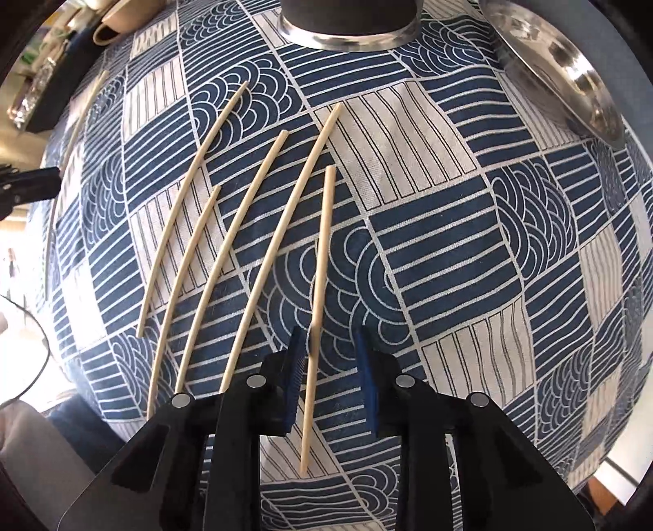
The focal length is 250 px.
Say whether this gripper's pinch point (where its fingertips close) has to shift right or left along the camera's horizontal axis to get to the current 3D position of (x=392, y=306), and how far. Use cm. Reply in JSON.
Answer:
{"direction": "right", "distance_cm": 3.3}

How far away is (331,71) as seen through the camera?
126 mm

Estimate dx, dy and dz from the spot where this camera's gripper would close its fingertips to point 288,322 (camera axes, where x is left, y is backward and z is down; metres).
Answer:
(0.020, -0.001, -0.010)

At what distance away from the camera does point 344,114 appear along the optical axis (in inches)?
4.94

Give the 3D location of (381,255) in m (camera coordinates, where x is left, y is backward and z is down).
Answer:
(-0.029, -0.125, -0.008)

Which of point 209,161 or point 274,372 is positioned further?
point 209,161

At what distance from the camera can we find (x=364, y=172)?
0.409 ft

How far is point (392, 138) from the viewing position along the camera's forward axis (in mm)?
122

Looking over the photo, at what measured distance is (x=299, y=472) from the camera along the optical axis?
131mm

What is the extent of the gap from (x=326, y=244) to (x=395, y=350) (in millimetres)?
66

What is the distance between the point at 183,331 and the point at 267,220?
0.288 feet

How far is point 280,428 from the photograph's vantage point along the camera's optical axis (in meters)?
0.07

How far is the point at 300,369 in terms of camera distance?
10.1 centimetres

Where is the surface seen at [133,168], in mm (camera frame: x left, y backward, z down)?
(150, -141, -81)

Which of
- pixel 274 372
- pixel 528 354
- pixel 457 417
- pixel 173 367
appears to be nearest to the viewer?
pixel 457 417

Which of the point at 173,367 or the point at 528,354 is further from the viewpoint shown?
the point at 173,367

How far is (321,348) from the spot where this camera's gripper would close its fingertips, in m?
0.005

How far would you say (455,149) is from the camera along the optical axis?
11.9 cm

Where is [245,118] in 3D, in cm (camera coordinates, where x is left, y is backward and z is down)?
(5.0, -13.2, -9.6)

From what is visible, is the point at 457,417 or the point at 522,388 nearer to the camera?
the point at 457,417

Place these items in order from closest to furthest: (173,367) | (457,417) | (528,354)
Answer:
(457,417)
(528,354)
(173,367)

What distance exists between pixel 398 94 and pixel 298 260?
11.8 cm

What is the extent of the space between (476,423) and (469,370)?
2.98 inches

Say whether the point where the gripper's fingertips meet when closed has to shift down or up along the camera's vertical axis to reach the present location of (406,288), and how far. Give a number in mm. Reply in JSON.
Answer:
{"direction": "up", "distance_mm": 27}

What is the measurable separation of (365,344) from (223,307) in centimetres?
8.1

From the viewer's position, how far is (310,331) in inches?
5.06

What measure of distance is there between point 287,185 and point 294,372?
0.09 metres
